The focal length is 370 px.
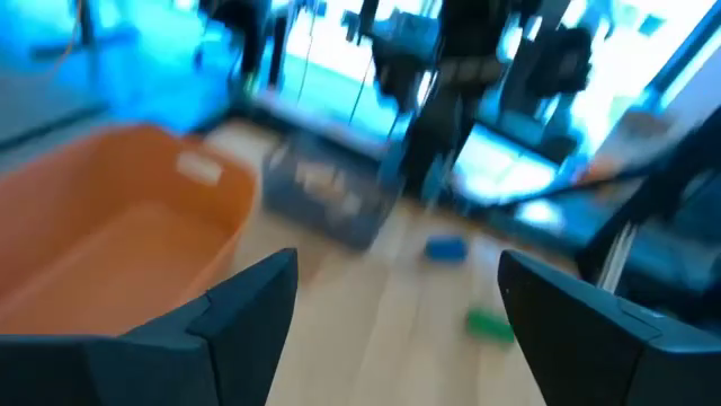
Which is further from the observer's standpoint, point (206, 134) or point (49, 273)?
point (206, 134)

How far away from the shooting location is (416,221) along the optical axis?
0.653 meters

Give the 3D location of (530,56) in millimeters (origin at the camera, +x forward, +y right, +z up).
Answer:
(305, 140, 126)

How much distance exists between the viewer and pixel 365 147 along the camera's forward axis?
0.751 meters

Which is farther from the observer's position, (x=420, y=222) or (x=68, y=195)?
(x=420, y=222)

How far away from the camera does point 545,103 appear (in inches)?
13.04

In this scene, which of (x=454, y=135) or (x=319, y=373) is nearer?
(x=319, y=373)

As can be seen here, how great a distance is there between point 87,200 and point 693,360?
0.503m

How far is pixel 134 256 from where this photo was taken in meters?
0.428

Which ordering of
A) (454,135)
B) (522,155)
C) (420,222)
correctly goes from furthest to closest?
(522,155)
(420,222)
(454,135)

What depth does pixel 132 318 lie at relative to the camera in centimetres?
37.5

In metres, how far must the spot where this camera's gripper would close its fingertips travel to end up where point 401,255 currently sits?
0.471

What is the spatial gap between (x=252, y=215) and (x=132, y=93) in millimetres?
2277

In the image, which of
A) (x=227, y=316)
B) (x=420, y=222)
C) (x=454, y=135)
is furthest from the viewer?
(x=420, y=222)

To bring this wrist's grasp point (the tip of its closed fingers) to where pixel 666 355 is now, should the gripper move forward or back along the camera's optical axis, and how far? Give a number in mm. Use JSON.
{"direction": "back", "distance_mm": 55}

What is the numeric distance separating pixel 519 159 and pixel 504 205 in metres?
0.385

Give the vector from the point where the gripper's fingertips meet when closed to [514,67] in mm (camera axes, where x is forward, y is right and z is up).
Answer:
(209, 122, 142)

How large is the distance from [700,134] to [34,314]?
843mm

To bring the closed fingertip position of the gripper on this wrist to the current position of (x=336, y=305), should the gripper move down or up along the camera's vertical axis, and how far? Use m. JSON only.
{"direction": "down", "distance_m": 0.107}

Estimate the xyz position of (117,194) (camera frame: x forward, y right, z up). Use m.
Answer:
(0.441, -0.301, 0.015)

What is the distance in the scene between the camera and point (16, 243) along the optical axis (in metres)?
0.335

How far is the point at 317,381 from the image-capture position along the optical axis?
0.385m

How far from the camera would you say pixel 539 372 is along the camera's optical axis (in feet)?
0.282

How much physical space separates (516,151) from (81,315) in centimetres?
99.5

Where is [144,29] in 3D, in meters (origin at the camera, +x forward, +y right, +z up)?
(3.040, -1.849, 1.488)

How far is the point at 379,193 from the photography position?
0.631m

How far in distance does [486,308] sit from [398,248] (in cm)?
15.8
